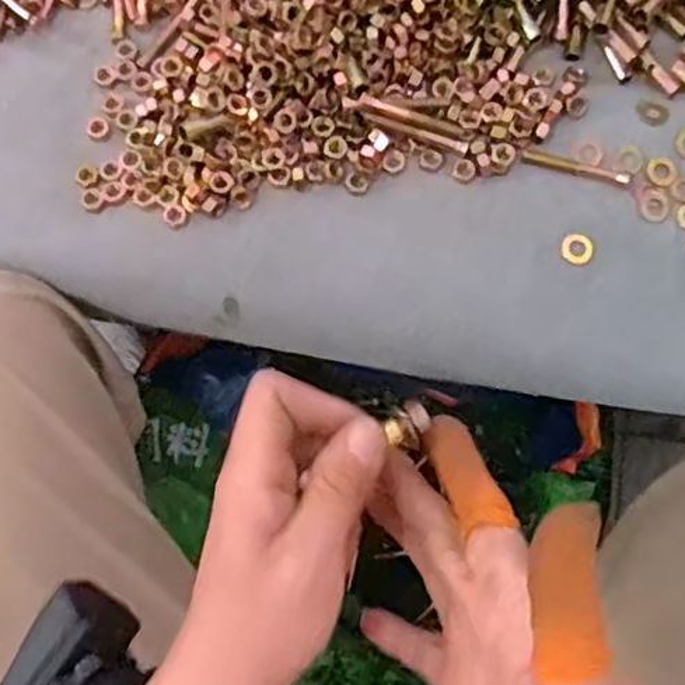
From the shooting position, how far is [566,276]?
412 millimetres

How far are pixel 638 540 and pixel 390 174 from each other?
266 millimetres

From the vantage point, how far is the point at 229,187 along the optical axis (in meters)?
0.422

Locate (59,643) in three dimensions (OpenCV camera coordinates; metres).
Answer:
(-0.101, 0.107, 0.291)

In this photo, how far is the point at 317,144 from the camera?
43.0 centimetres

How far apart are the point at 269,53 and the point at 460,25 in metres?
0.102

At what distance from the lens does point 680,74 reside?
431 mm

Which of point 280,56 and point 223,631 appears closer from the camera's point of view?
point 223,631

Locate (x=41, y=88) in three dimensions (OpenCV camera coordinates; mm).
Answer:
(-168, -141, 454)

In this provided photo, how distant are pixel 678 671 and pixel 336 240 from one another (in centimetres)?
28.6

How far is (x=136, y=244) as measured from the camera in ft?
1.388

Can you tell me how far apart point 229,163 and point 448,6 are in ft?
0.470

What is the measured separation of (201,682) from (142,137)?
11.25 inches

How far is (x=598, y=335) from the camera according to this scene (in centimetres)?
40.6

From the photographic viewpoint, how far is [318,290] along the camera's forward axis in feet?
1.384

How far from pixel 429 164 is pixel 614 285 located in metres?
0.116

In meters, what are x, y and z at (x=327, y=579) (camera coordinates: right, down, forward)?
(-0.005, 0.080, 0.271)

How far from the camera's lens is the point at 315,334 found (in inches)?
16.60

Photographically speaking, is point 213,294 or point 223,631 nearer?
point 223,631

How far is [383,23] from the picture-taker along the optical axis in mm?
423
